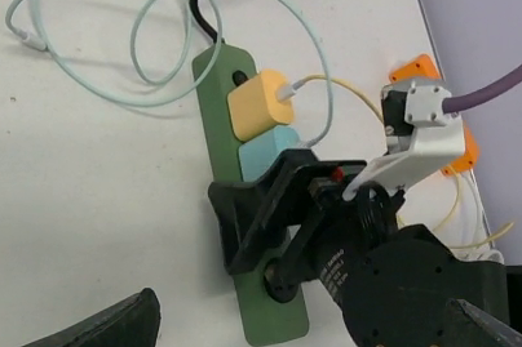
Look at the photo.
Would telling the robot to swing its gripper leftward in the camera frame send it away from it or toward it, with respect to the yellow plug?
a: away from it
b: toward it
b
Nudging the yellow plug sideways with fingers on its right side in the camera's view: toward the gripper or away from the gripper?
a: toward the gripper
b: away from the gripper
b
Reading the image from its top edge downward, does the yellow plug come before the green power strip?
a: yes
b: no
a
